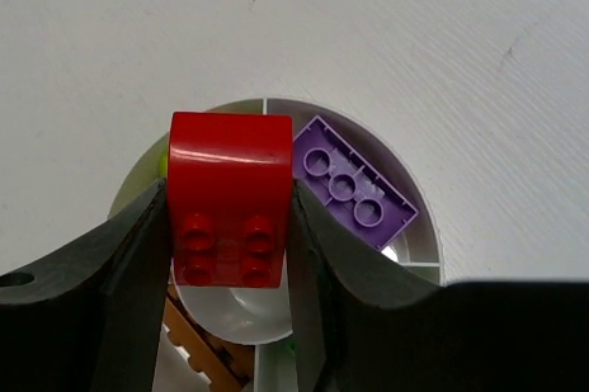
> Relative distance to fingertips: is the red lego seen at [230, 198] or the purple lego seen at [357, 188] closer?
It would be the red lego.
> How much left-right adjustment before the fingers are lined up with the dish seen at [429, 227]? In mm, please. A rough figure will do.
Just about 80 millimetres to the right.
> The orange lego seen at [207, 350], relative to the gripper: left side or right side?
Left.
